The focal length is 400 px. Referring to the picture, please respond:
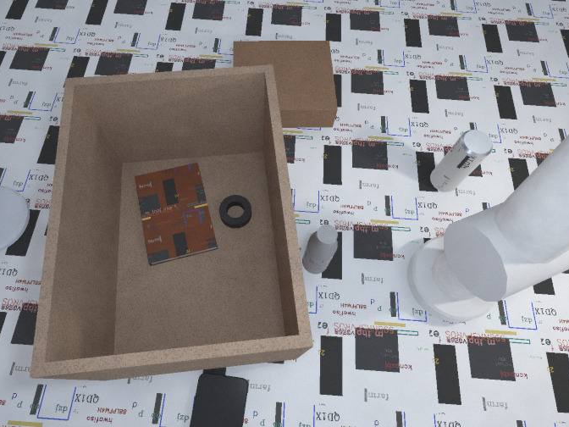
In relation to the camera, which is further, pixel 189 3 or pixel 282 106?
pixel 189 3

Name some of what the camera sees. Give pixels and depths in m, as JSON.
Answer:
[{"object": "can", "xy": [461, 160], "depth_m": 0.678}, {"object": "book", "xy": [174, 213], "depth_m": 0.707}, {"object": "bottle", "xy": [320, 249], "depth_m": 0.596}]

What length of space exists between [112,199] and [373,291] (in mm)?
476

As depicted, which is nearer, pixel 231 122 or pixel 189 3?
pixel 231 122

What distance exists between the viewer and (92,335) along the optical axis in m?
0.546

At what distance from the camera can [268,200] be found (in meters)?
0.744

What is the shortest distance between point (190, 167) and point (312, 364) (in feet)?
1.340

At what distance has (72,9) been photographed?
912mm

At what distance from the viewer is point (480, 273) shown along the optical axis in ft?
1.685

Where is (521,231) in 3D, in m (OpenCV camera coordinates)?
(0.259, 0.020, 0.450)

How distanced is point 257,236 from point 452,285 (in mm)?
326

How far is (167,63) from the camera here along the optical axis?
86.5cm

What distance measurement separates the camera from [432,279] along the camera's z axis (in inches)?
26.34

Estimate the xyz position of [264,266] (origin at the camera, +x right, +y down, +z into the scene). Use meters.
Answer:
(-0.035, 0.092, 0.693)

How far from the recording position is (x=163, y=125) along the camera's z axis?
2.196 feet

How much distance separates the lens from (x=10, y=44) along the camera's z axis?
2.828 ft

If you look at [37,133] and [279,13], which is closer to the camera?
[37,133]

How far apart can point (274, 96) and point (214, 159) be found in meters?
0.244
